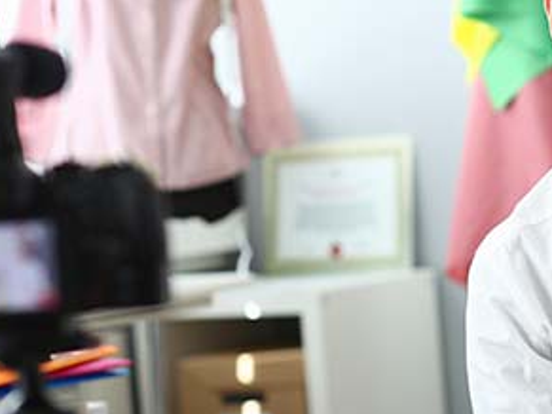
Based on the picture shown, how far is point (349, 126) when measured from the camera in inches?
168

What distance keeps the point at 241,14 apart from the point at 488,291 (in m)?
2.17

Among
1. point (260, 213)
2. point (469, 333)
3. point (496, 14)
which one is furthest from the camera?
point (260, 213)

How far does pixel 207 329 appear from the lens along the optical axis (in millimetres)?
3991

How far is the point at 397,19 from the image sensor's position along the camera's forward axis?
165 inches

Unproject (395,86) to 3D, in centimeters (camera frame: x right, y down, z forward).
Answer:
(27, -28, 420)

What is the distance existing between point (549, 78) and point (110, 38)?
92 centimetres

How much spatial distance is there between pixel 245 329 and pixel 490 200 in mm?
631

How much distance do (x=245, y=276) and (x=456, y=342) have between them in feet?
1.64

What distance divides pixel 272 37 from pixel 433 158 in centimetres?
46

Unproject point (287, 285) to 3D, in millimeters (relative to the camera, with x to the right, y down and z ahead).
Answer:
(24, 165, 3868)

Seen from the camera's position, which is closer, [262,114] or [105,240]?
[105,240]

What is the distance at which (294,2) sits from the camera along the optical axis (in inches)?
169

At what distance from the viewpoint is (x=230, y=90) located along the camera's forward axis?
14.1 feet

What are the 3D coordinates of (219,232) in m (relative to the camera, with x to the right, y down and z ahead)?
(-0.13, 0.06, 4.18)

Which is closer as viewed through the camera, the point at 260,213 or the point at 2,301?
the point at 2,301

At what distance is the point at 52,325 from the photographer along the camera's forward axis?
101 centimetres

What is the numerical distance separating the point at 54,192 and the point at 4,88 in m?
0.07

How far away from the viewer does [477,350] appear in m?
1.88

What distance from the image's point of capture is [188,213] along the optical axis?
4034 mm

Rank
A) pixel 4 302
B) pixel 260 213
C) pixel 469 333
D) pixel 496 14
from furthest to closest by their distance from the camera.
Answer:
pixel 260 213 → pixel 496 14 → pixel 469 333 → pixel 4 302

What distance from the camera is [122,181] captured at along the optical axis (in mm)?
1002

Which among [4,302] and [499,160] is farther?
[499,160]
